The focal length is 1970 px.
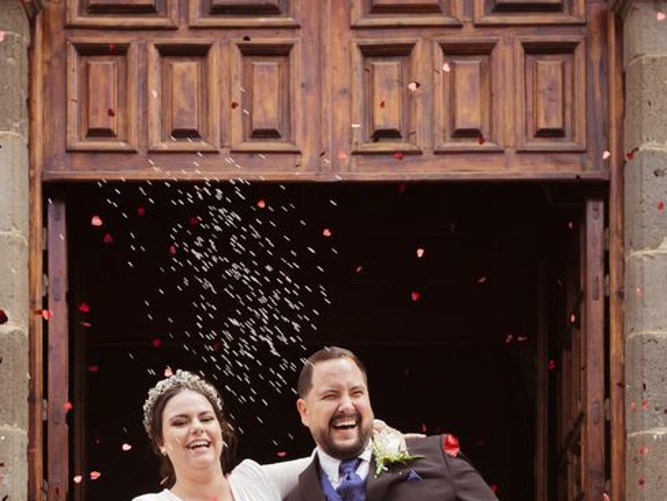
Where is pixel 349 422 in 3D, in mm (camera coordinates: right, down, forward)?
(48, 503, 5765)

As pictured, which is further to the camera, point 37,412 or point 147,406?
point 37,412

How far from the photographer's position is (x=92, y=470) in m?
14.6

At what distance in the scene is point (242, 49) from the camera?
30.0 feet

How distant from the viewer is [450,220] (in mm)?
12432

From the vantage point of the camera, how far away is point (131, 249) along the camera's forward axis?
12.7 meters

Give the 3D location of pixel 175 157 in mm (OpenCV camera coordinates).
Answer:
(-725, -425, 9014)

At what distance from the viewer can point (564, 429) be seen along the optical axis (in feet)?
32.0

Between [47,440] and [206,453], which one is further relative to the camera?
[47,440]

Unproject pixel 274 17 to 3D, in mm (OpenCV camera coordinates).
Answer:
(-272, -1083, 9144)

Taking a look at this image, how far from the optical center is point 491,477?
1427 cm

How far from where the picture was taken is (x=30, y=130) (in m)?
8.91

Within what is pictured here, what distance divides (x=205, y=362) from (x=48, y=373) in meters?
5.34

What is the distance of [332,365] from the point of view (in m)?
5.77

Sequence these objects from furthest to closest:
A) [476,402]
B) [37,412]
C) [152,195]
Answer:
[476,402] > [152,195] > [37,412]

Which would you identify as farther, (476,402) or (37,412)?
(476,402)

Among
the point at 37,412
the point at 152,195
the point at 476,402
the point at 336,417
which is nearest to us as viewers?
the point at 336,417

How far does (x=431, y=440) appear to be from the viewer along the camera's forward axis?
237 inches

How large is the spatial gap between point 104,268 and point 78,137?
13.3ft

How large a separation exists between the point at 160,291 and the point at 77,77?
443cm

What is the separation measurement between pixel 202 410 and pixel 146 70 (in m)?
3.46

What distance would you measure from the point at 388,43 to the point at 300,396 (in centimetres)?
347

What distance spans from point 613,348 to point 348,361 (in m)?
3.29
